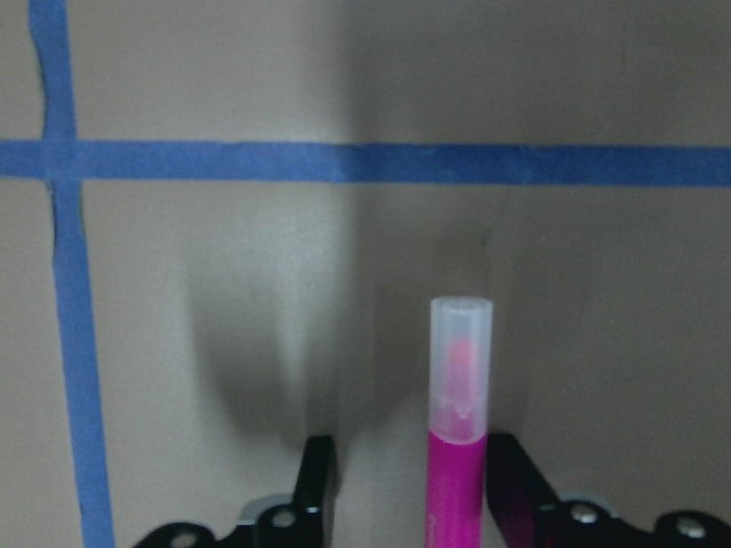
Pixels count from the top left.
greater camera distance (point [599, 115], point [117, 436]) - Point [117, 436]
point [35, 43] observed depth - 138 millimetres
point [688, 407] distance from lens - 154 millimetres
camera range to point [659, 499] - 161 millimetres
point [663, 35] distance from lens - 131 millimetres
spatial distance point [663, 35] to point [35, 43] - 160 millimetres
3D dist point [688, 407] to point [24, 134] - 201 millimetres
